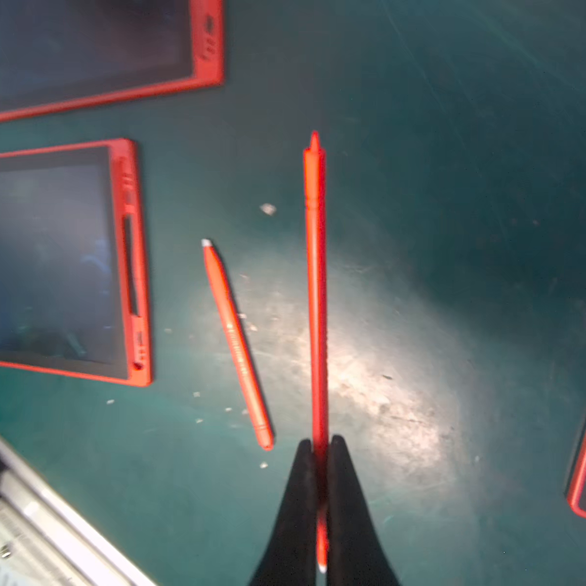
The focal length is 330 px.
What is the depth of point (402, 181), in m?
0.154
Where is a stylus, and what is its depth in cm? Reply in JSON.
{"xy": [211, 259], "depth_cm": 18.5}
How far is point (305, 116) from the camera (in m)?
0.164
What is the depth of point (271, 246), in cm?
17.7
